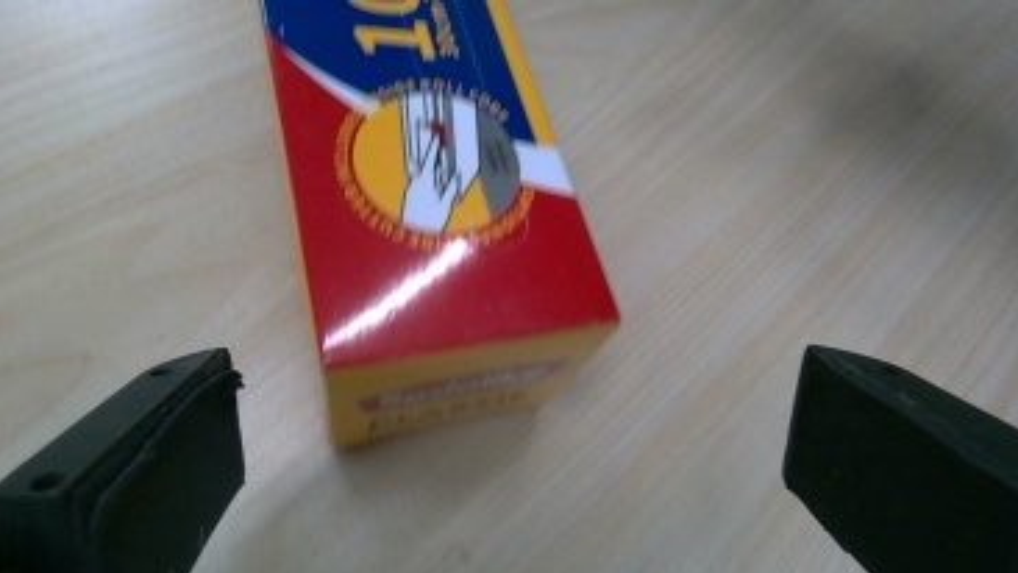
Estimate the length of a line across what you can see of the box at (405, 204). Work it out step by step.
Physical size ≈ 5.1 cm
Edge pixels: (298, 224), (566, 176)
Apparent size = sqrt((566 - 298)^2 + (224 - 176)^2) = 272 px
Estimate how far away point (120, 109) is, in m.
0.162
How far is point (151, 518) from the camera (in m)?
0.069
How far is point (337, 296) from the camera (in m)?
0.099
